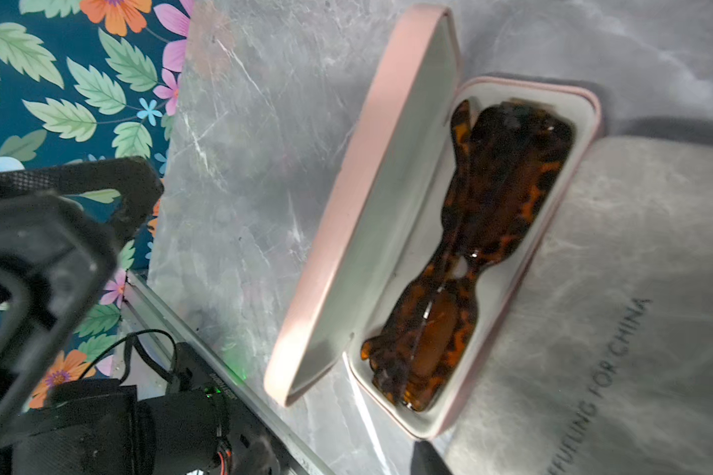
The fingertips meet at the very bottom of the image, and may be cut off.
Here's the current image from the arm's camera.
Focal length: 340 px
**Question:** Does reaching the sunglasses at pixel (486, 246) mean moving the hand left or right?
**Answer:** From the hand's current position, the sunglasses at pixel (486, 246) are to the right.

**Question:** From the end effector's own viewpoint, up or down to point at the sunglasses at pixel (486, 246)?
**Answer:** To aim directly at the sunglasses at pixel (486, 246), the end effector must shift, in its own camera frame, up.

